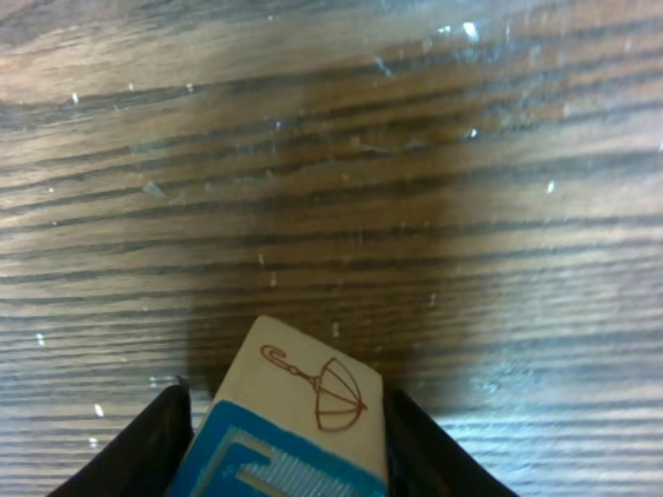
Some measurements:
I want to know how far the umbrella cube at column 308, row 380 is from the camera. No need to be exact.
Close to 9 cm.
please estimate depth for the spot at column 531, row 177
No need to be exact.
About 8 cm from the camera.
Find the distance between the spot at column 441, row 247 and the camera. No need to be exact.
It's about 9 cm away.
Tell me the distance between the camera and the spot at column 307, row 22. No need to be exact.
Maybe 8 cm.
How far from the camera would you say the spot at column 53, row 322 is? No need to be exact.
10 cm from the camera.
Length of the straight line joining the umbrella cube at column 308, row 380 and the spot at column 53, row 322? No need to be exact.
Roughly 6 cm in a straight line.
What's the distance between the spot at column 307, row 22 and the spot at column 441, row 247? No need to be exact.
Around 5 cm.
